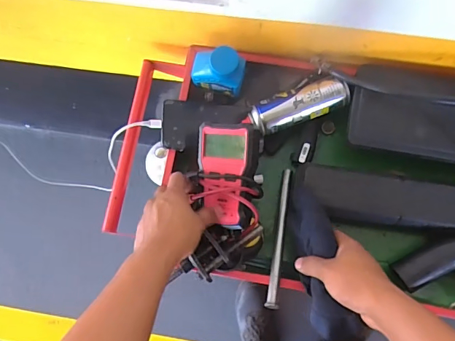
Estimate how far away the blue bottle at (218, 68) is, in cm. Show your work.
Edges: (194, 60), (244, 75)
Real size ≈ 7.7 cm
Size in the image = √((244 - 194)² + (75 - 60)²) = 52 px
Focal length ≈ 410 px
Distance from the camera = focal length · real size / size in the image = 410 · 7.7 / 52 = 60.7 cm
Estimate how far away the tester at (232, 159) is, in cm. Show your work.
Edges: (230, 124), (225, 226)
Real size ≈ 14.3 cm
Size in the image = √((230 - 225)² + (226 - 124)²) = 102 px
Distance from the camera = focal length · real size / size in the image = 410 · 14.3 / 102 = 57.5 cm
